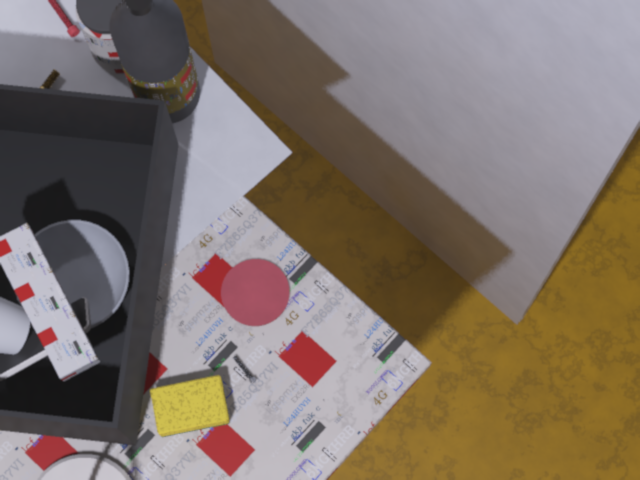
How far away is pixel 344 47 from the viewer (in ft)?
7.495

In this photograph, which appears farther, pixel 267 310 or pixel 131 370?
pixel 267 310

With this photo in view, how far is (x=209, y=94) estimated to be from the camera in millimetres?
2010

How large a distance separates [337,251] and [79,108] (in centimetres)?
107.2

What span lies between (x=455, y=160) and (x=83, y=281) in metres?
0.661

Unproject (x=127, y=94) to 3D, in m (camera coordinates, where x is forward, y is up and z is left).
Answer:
(2.011, 0.194, 0.257)

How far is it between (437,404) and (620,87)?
4.055 ft

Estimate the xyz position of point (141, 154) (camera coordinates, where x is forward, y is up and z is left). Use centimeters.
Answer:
(198.6, 11.3, 23.5)

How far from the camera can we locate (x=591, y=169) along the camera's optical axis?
1.924 meters

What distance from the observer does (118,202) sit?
77.57 inches

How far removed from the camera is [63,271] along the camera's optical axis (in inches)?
76.52

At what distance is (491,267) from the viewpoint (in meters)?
2.651

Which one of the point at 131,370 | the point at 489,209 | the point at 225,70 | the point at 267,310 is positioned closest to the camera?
the point at 131,370

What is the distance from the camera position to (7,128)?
198.8 centimetres

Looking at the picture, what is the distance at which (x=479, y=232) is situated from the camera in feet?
8.310

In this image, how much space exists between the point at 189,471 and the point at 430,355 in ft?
3.315

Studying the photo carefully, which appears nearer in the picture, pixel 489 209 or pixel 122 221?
pixel 122 221
